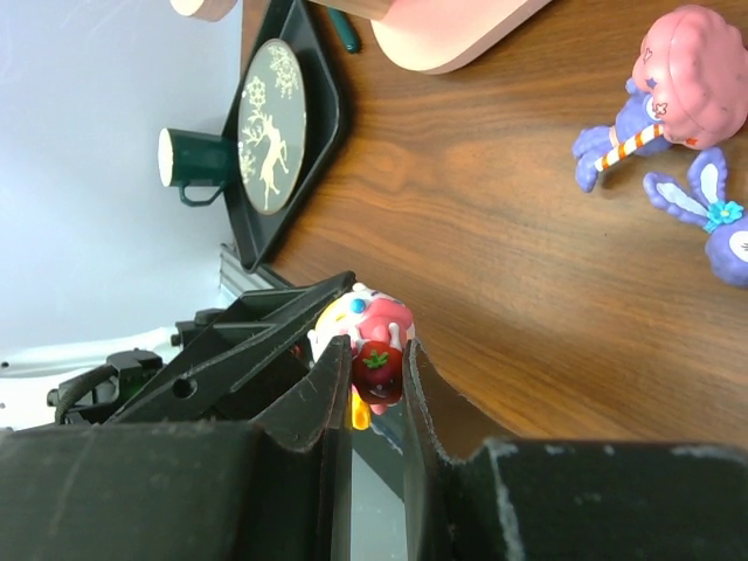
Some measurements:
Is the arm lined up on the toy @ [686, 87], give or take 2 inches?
Nope.
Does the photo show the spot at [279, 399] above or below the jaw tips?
Below.
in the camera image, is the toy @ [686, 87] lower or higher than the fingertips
Higher.
